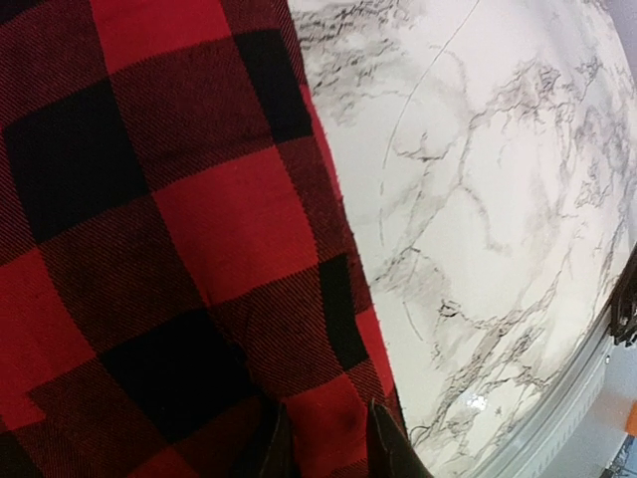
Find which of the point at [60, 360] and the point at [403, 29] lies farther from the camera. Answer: The point at [403, 29].
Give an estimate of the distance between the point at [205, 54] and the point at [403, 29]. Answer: 9.0 cm.
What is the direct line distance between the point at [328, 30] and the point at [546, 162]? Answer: 15.6 cm.
